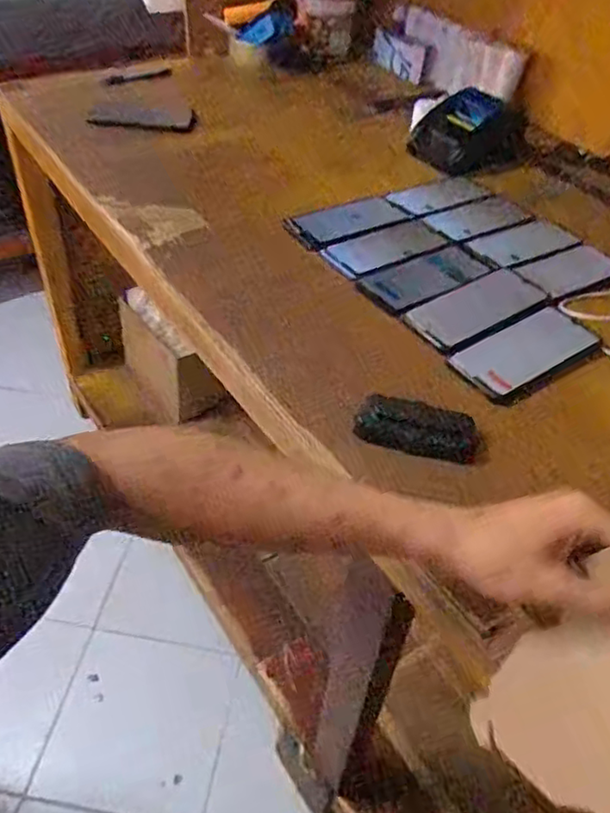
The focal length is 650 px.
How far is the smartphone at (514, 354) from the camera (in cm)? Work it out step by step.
Edge pixels: (469, 382), (580, 324)
Real size parallel to the image plane ≈ 13.2 cm
Size in the image = √((580 - 469)² + (382 - 324)²) = 125 px
Depth = focal length × real size / size in the image = 650 × 13.2 / 125 = 68.6 cm
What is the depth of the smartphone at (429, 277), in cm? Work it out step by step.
Edge pixels: (371, 300), (474, 258)
Real size parallel to the image plane ≈ 13.4 cm
Size in the image = √((474 - 371)² + (300 - 258)²) = 111 px
Depth = focal length × real size / size in the image = 650 × 13.4 / 111 = 78.5 cm
